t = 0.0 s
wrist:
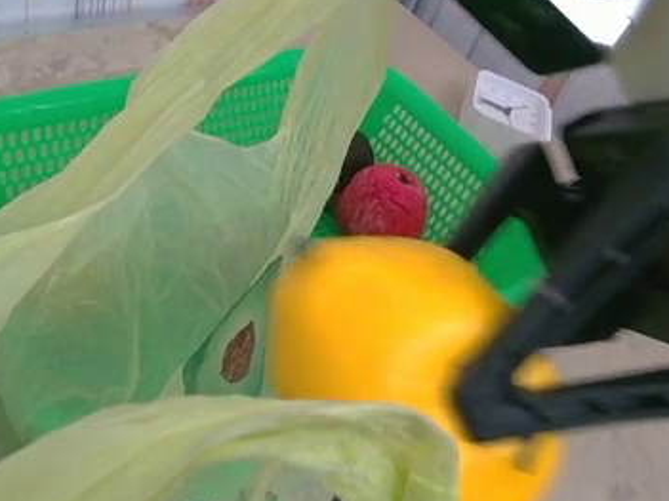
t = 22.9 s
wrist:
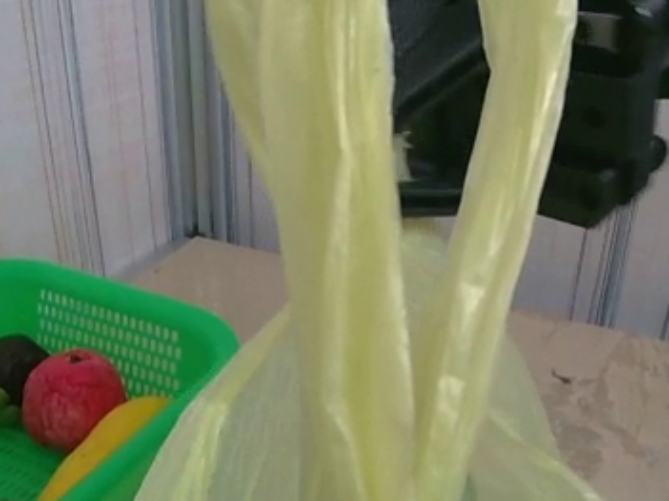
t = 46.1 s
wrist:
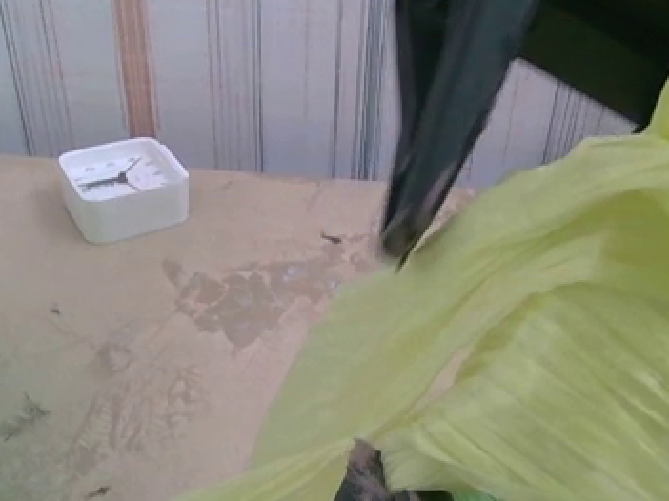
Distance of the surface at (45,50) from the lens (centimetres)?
71.1 cm.
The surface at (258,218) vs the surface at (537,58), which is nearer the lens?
The surface at (537,58).
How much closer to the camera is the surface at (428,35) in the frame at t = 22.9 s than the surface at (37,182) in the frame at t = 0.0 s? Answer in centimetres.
25.2 cm.
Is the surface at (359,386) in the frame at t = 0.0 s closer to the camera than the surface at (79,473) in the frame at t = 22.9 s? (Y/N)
Y.
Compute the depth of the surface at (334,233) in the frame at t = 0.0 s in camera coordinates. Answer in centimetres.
58.5 cm.
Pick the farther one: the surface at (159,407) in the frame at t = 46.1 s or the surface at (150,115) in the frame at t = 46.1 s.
The surface at (150,115) in the frame at t = 46.1 s.
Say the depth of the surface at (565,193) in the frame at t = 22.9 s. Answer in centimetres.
22.0 cm.
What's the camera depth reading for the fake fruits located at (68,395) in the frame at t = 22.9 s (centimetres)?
50.9 cm.
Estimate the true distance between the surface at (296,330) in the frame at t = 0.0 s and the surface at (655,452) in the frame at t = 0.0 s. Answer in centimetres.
46.4 cm.
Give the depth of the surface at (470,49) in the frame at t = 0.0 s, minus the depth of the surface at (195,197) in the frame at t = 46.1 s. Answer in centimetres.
26.9 cm.
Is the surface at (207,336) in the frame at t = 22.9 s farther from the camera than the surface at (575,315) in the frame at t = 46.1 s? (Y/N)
Y.
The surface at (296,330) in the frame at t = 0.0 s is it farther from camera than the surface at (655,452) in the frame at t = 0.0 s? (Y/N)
N.
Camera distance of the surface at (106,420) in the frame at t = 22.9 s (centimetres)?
49.5 cm.
